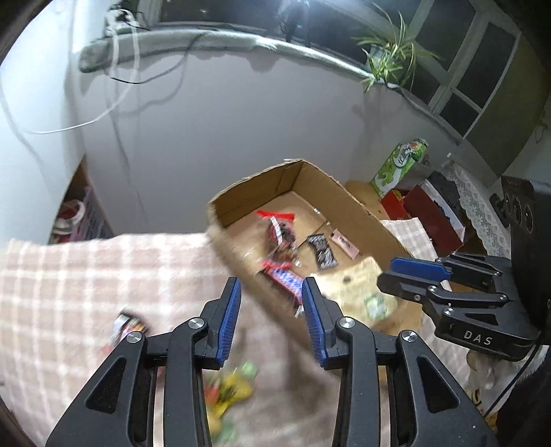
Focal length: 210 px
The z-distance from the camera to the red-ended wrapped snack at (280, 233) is 8.9 in.
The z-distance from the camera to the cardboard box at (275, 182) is 10.9 in.
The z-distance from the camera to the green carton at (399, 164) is 28.0 in.
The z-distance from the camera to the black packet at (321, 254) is 10.2 in.
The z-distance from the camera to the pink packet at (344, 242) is 11.3 in.
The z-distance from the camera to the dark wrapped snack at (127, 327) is 6.0 in.
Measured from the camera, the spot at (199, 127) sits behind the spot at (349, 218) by 8.4 in.
